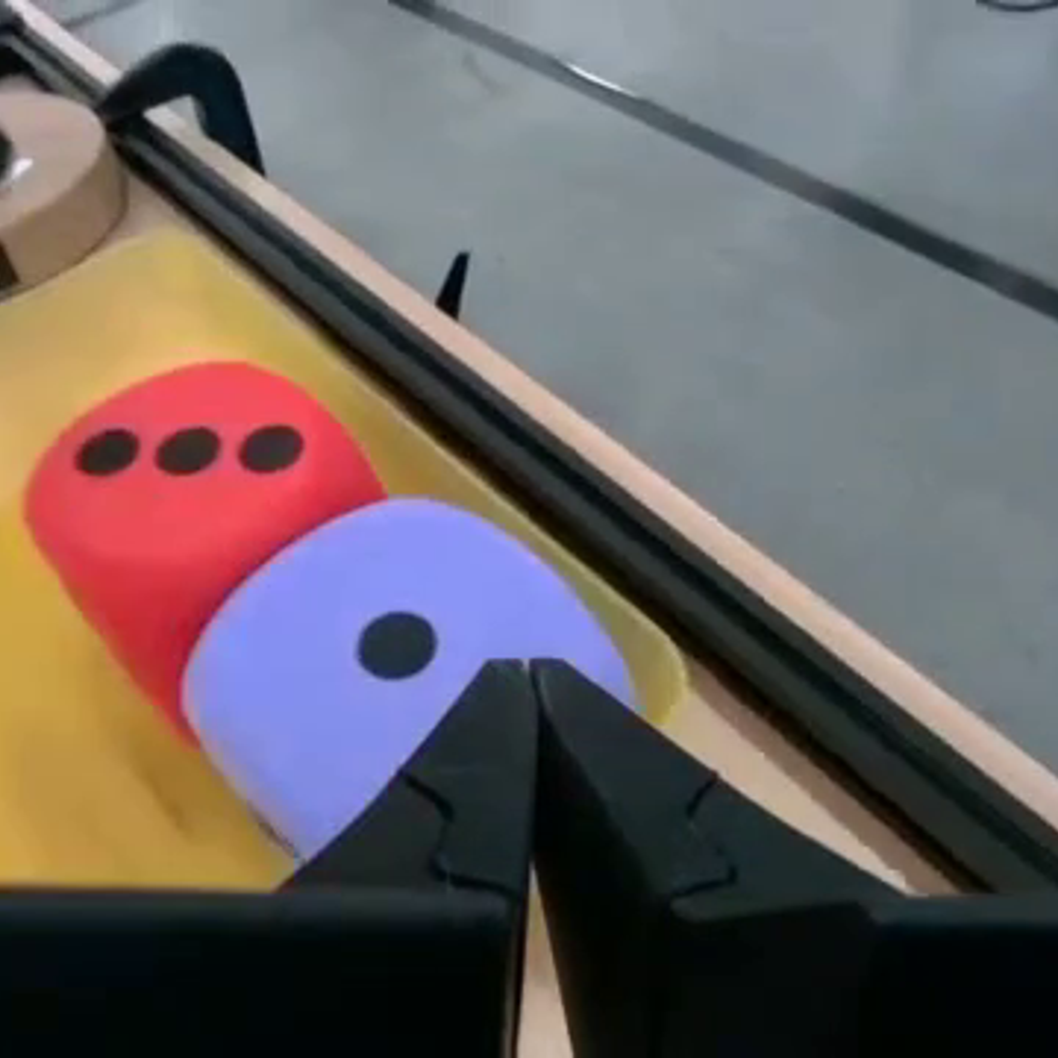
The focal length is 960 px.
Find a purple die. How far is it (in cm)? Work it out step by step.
Position in the image: (407, 598)
Opposite edges: (202, 742), (560, 578)
Span in pixels = √((560 − 202)² + (742 − 578)²) = 394 px
Actual span ≈ 8.4 cm
Distance = focal length × actual span / span in pixels = 960 × 8.4 / 394 = 20.5 cm
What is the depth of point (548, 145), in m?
2.059
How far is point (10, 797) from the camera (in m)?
0.280
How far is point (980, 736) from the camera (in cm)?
25.2
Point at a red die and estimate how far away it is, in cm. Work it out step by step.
Position in the image: (204, 468)
Opposite edges: (93, 625), (289, 383)
Span in pixels = √((289 − 93)² + (625 − 383)²) = 311 px
Actual span ≈ 8.0 cm
Distance = focal length × actual span / span in pixels = 960 × 8.0 / 311 = 24.7 cm
